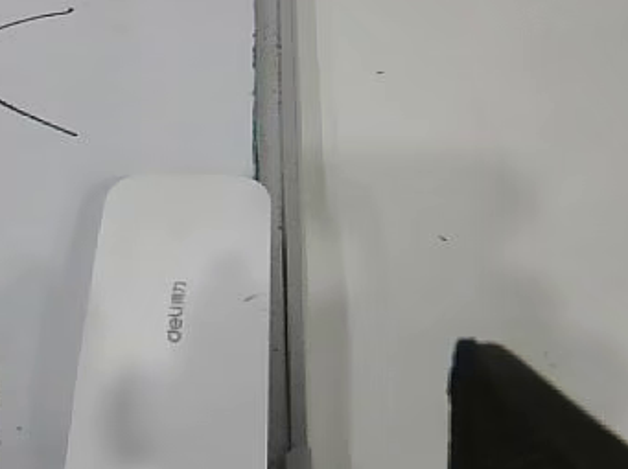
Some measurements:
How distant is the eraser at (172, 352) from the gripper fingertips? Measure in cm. about 17.3 cm
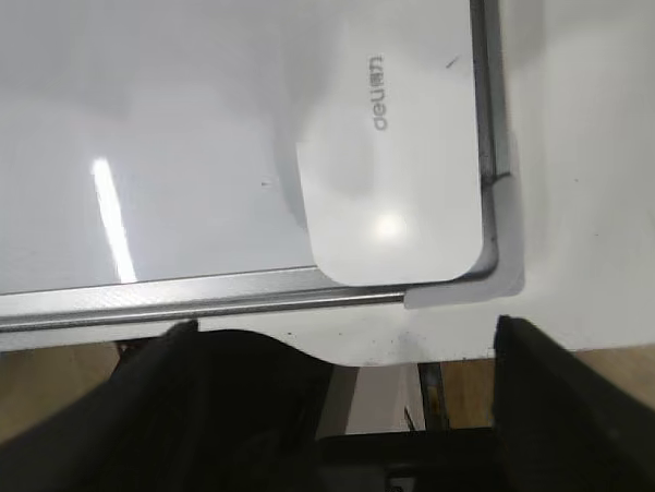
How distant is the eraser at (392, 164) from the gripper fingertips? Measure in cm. about 7.9 cm
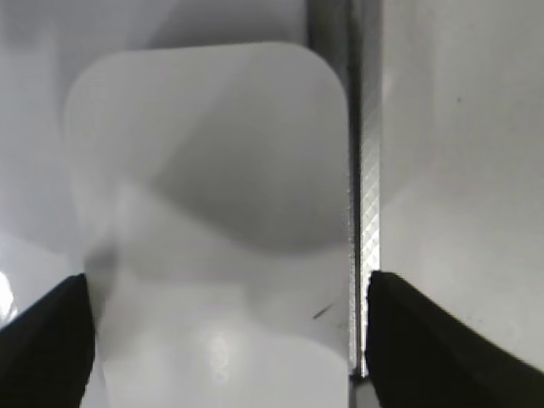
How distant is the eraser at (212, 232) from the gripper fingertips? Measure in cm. about 2.5 cm
